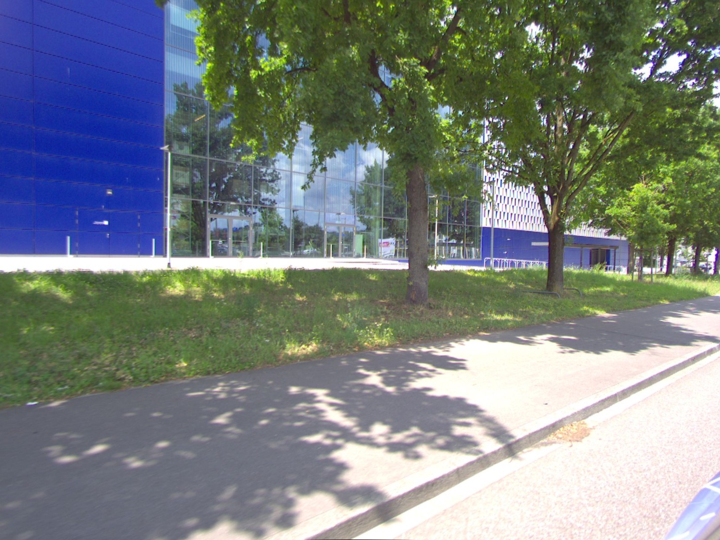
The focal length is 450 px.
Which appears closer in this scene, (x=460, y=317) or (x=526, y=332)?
(x=526, y=332)

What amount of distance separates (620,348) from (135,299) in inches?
353

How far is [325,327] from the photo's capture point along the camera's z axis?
310 inches

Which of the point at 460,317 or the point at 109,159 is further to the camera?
the point at 109,159

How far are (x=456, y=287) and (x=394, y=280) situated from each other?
2.12 metres

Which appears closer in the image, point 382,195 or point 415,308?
point 415,308

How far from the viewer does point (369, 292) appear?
1270 cm

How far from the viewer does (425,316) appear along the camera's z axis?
10.0 m

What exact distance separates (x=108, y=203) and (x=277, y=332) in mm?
17496

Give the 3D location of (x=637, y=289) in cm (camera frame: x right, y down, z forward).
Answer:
(1184, 78, 1902)

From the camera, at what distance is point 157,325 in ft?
22.9

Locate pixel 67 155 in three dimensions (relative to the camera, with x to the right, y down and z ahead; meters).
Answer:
(-12.85, -4.85, 19.60)

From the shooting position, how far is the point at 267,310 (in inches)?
352

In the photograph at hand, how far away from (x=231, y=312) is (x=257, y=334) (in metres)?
1.83

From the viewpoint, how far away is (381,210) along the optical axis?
3272 cm

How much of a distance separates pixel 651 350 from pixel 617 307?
660 cm

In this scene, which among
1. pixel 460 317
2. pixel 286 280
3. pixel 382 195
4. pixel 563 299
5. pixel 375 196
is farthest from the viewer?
pixel 375 196

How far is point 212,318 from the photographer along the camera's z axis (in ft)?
25.1

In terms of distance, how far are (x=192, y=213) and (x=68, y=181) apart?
20505 mm

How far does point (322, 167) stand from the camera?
9859 mm

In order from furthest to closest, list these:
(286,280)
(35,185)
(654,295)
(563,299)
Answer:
(35,185), (654,295), (563,299), (286,280)

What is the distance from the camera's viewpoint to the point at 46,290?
8678mm

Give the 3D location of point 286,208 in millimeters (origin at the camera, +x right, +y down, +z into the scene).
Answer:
(-4475, -3655, 27342)
